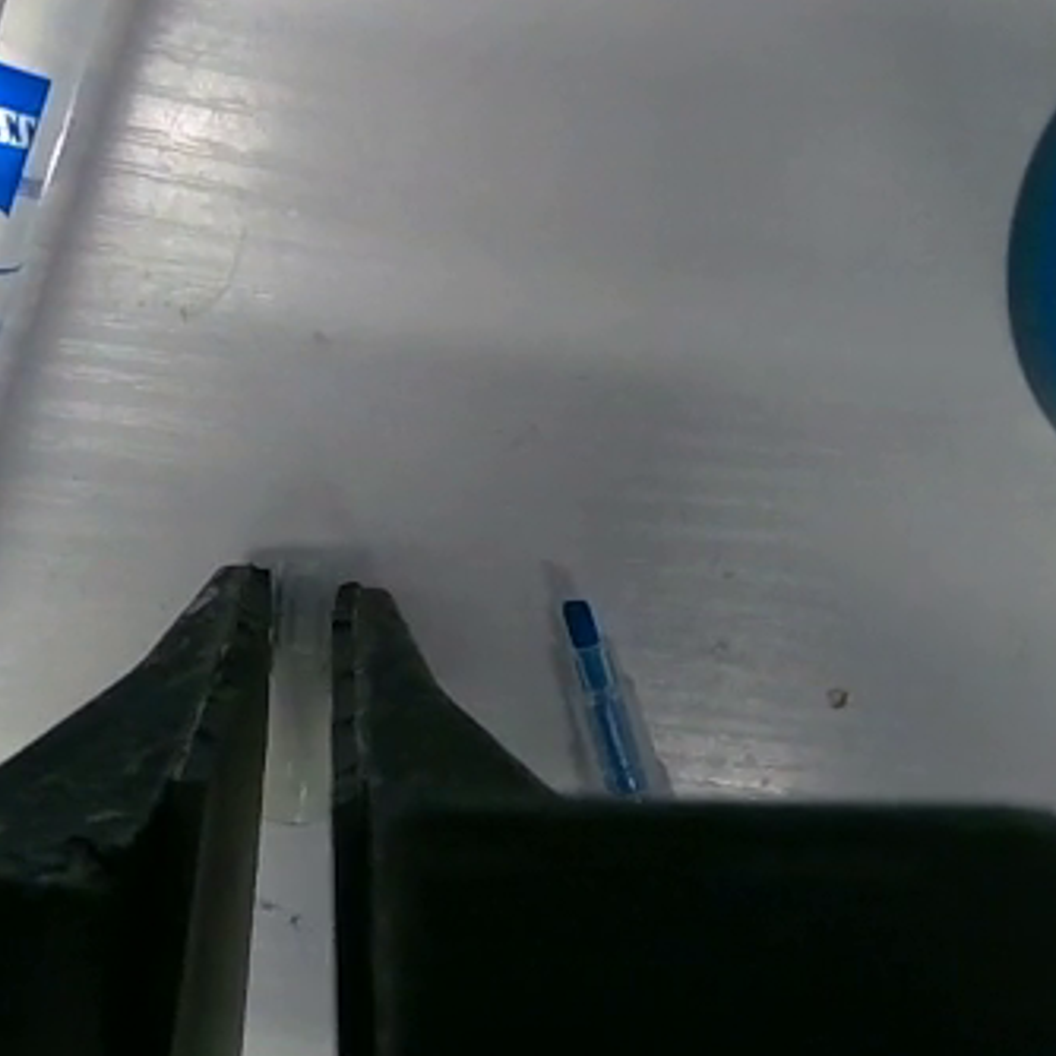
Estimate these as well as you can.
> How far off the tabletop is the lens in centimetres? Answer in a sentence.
The lens's height over the tabletop is 14.4 cm.
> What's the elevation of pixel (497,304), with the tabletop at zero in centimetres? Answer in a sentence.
Pixel (497,304) is 0.0 cm above the tabletop.
